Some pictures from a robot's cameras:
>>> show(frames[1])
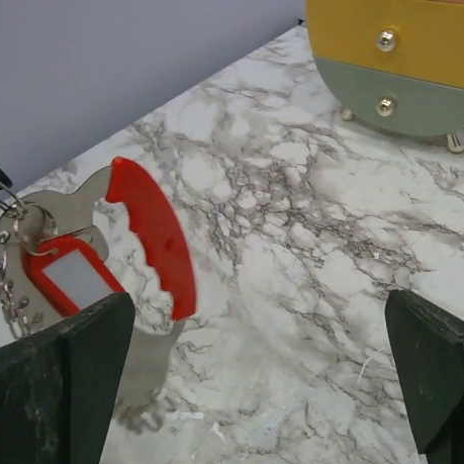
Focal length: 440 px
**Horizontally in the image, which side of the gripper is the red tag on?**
Left

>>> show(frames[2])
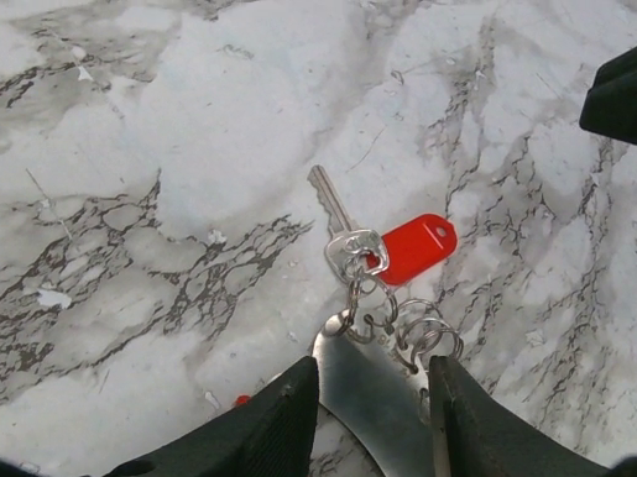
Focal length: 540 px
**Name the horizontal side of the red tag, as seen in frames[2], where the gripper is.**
Left

